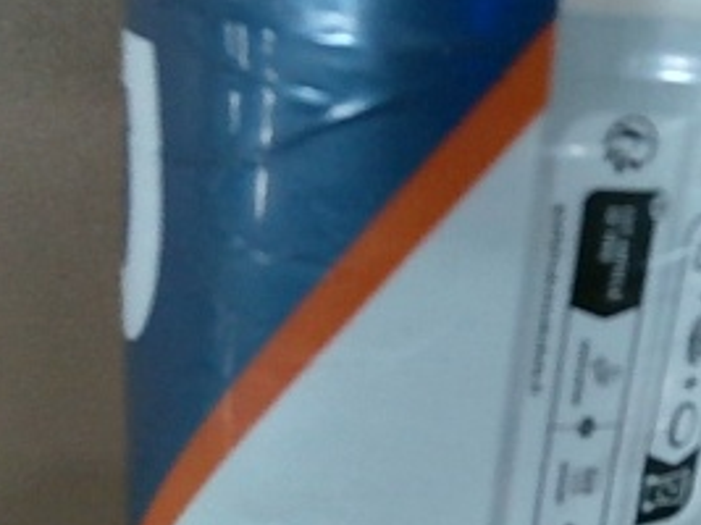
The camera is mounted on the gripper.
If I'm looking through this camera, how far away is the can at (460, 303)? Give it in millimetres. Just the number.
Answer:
87
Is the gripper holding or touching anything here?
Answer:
No gripper fingers can be seen, so there is no sign of it holding or touching anything.
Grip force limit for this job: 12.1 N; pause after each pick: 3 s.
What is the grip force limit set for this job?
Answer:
12.1 N
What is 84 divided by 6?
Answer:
84 divided by 6 is 14.
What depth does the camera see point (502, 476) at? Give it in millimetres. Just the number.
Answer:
92
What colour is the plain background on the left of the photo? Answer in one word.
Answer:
Brown
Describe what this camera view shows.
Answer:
It is a blurry close-up of a shiny packaged item with blue and pale areas divided by a curved orange stripe. To its right is a clear or pale item with black printing that runs sideways. A plain brown area fills the left side.
